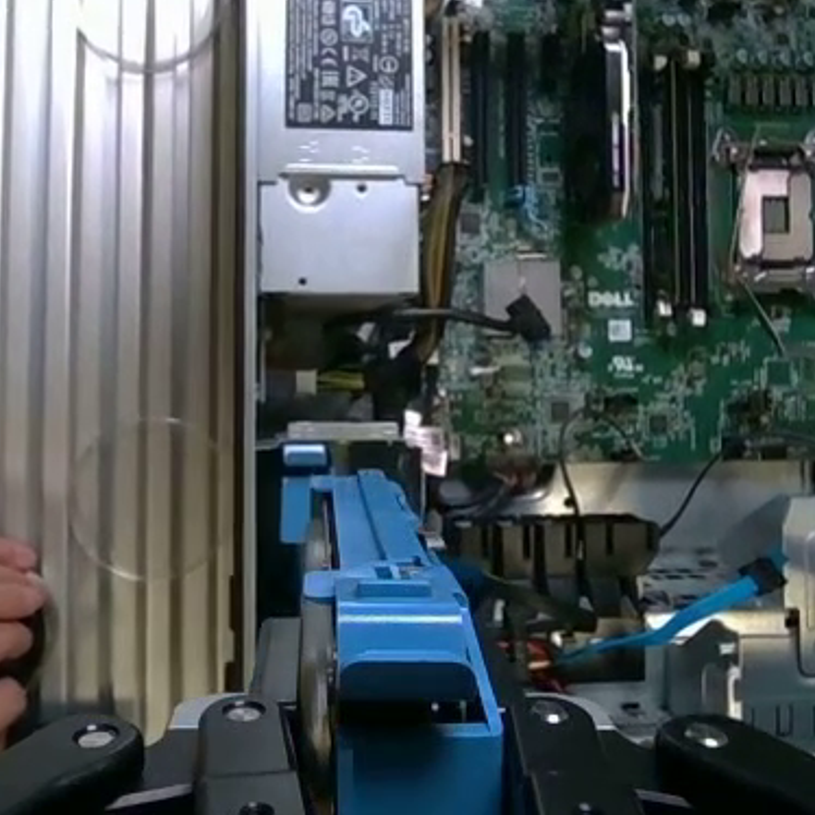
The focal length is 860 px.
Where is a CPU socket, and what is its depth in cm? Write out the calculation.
Pixel: (785, 195)
Edges: (774, 142), (787, 290)
Size in pixels = √((787 − 774)² + (290 − 142)²) = 149 px
True size ≈ 8.8 cm
Distance = focal length × true size / size in pixels = 860 × 8.8 / 149 = 50.8 cm
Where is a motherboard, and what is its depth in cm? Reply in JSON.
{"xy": [718, 264], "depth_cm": 49.8}
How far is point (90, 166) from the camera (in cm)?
49.9
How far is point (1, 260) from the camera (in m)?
0.492
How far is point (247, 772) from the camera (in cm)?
9.0
